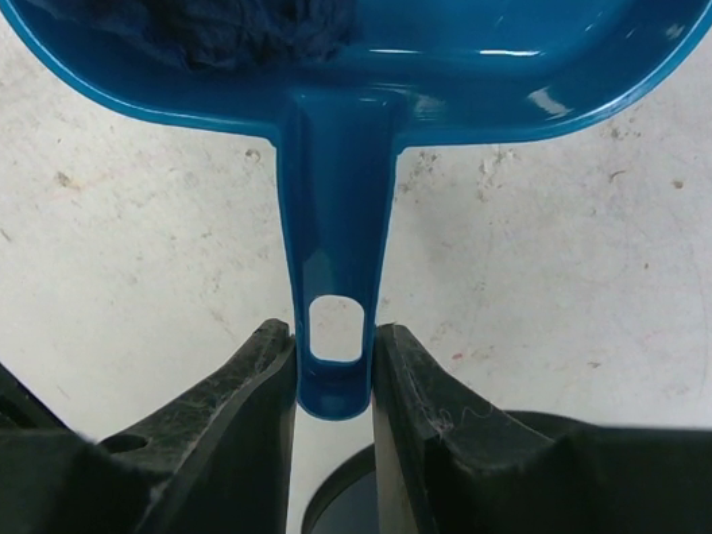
<question>Give the depth of the spot at (7, 262) relative to the camera. Report lengths in inches. Return JSON.</question>
<answer>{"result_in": 10.5}</answer>
<question>Nearer to camera: the spot at (472, 185), or the spot at (689, 378)? Return JSON.</question>
<answer>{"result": "spot at (472, 185)"}</answer>
<question>How far would I have to move to get from the spot at (362, 53) to the spot at (472, 185) in a straight line? Report lengths in inches. Return JSON.</question>
<answer>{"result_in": 6.0}</answer>
<question>How much farther away does the spot at (10, 347) sit than the spot at (554, 64)? Report lengths in inches. Return JSON.</question>
<answer>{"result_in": 7.3}</answer>
<question>depth from camera for the spot at (476, 295)
Report lengths in inches. Return JSON.</question>
<answer>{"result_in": 11.3}</answer>
<question>Distance of the spot at (362, 53) from the lens? Report lengths in inches. Return JSON.</question>
<answer>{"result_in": 4.4}</answer>
